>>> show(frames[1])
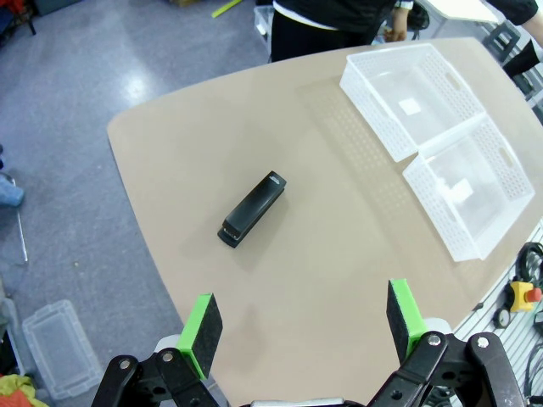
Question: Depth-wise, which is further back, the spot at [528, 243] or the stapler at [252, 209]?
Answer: The spot at [528, 243] is the more distant one.

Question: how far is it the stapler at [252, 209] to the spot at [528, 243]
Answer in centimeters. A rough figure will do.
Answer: Roughly 85 centimeters.

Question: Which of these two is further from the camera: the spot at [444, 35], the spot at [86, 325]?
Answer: The spot at [444, 35] lies farther out.

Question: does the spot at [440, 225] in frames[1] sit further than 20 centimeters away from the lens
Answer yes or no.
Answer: Yes

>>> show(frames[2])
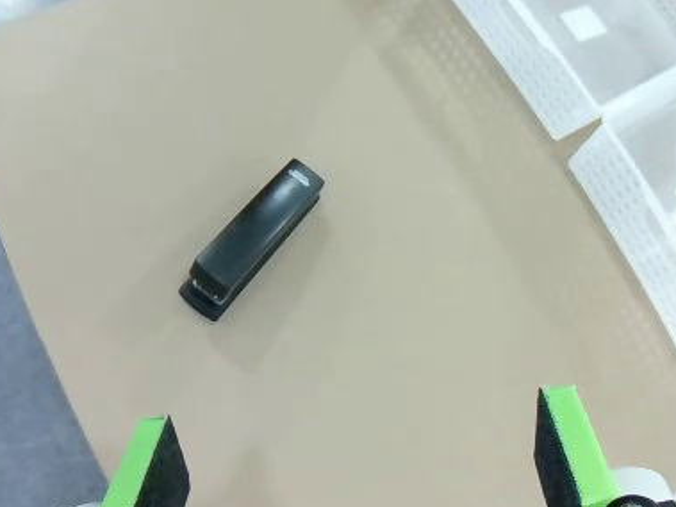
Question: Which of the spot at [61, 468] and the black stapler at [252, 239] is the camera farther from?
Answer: The spot at [61, 468], I'd say.

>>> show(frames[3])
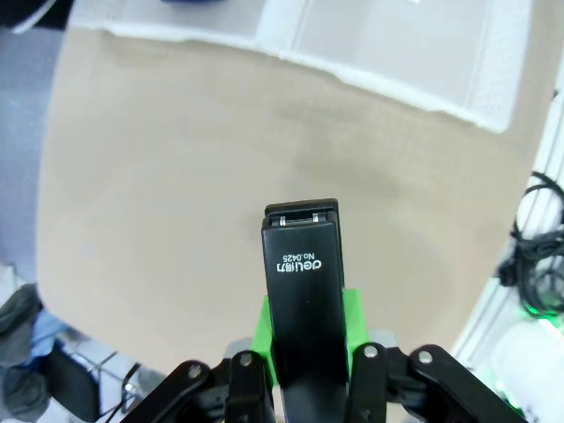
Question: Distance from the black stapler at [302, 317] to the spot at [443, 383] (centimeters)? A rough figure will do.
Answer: approx 5 centimeters

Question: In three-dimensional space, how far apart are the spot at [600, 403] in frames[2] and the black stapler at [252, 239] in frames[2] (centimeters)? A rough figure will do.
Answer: They're about 30 centimeters apart.

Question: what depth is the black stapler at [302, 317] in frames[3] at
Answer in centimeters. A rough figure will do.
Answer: Depth: 12 centimeters.

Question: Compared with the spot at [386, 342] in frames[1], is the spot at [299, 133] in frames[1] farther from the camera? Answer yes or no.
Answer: Yes

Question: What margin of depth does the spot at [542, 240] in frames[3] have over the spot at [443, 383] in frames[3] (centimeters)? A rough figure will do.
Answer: 35 centimeters farther.

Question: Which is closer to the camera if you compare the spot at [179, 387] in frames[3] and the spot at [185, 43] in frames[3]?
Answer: The spot at [179, 387] in frames[3] is closest.

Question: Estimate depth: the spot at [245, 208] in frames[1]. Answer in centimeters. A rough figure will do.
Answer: 39 centimeters.

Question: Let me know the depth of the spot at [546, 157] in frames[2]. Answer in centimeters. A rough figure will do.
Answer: About 54 centimeters from the camera.

